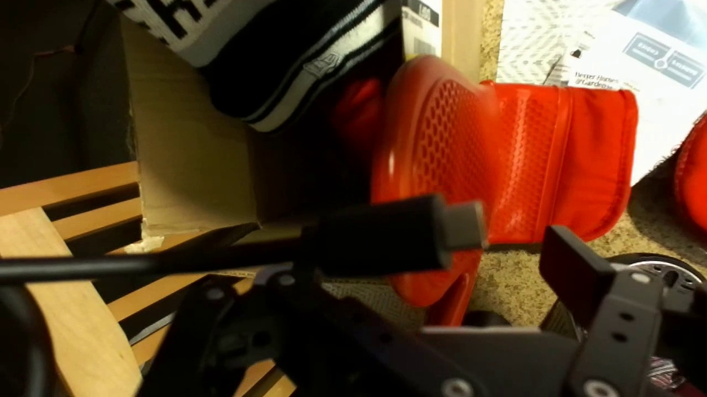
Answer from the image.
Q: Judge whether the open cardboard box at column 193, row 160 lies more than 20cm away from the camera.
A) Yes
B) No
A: A
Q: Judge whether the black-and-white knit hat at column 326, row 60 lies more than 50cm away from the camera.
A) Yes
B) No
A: B
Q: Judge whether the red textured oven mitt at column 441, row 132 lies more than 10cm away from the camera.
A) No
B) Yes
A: B
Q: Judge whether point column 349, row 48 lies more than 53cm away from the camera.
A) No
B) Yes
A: A
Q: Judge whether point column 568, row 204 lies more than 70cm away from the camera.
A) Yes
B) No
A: B
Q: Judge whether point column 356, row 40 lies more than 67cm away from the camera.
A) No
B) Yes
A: A
